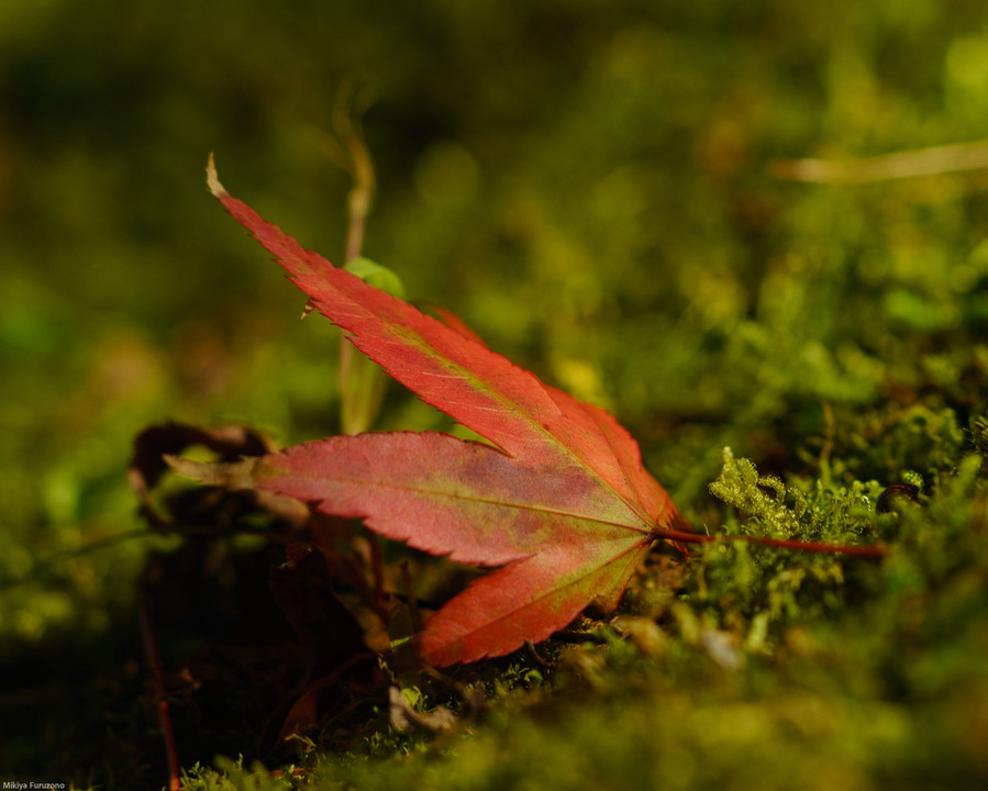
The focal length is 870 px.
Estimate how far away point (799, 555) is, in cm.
7.1
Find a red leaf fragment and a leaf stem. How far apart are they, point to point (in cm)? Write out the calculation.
Red leaf fragment: at (472, 489), depth ≈ 7.3 cm
Leaf stem: at (773, 543), depth ≈ 6.9 cm
Offset in the image plane ≈ 2.4 cm
Depth offset = 7.3 - 6.9 = 0.4 cm
Straight-line distance = √(offset in the image plane² + depth offset²) = √(2.4² + 0.4²) = 2.4 cm
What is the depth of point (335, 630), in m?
0.082
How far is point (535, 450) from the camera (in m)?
0.075
